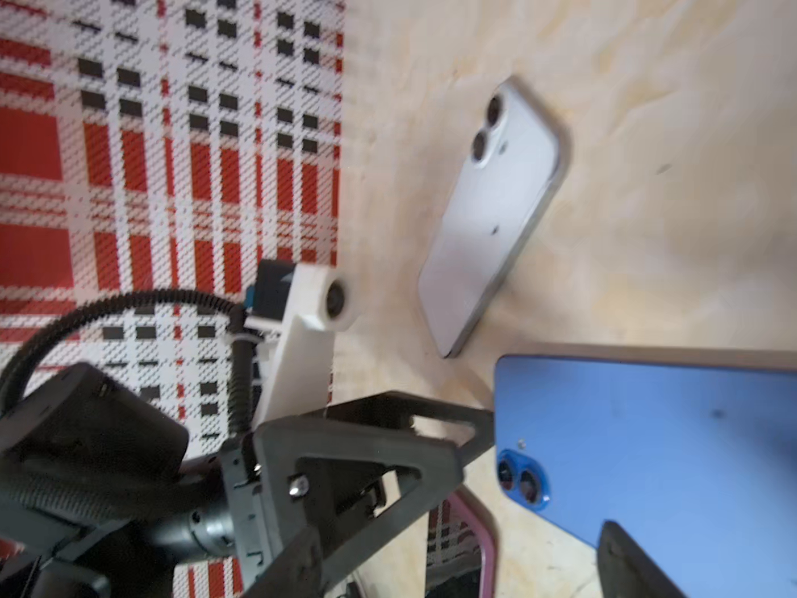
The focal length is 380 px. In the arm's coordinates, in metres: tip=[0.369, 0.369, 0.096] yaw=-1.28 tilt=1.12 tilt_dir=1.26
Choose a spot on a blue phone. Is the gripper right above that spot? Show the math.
Blue phone: at (738, 467)
Going straight down, the gripper lands at: (641, 493)
Error right in the image ≈ 0.031 m
Error up in the image ≈ 0.016 m
Image right, in the arm's axes = (cos(yaw), sin(yaw)) = (cos(-1.28), sin(-1.28)) = (0.287, -0.958)
Image up, in the arm's axes = (-sin(yaw), cos(yaw)) = (0.958, 0.287)
Move = error right × image right + error up × image up = 0.031 × (0.287, -0.958) + 0.016 × (0.958, 0.287) = (0.024, -0.025) m
Target = tip + move = (0.369, 0.369) + (0.024, -0.025) = (0.393, 0.344) m
Length of the move = √(0.024² + (-0.025)²) = 0.035 m
Lined up (within 0.02 m)? 0.035 ≥ 0.02, so no
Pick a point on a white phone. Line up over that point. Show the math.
White phone: at (515, 164)
Going straight down, the gripper lands at: (641, 493)
Error right in the image ≈ -0.057 m
Error up in the image ≈ 0.135 m
Image right, in the arm's axes = (cos(yaw), sin(yaw)) = (cos(-1.28), sin(-1.28)) = (0.287, -0.958)
Image up, in the arm's axes = (-sin(yaw), cos(yaw)) = (0.958, 0.287)
Move = error right × image right + error up × image up = -0.057 × (0.287, -0.958) + 0.135 × (0.958, 0.287) = (0.113, 0.093) m
Target = tip + move = (0.369, 0.369) + (0.113, 0.093) = (0.482, 0.462) m
Length of the move = √(0.113² + 0.093²) = 0.146 m
Lined up before moving (within 0.02 m)? 0.146 ≥ 0.02, so no
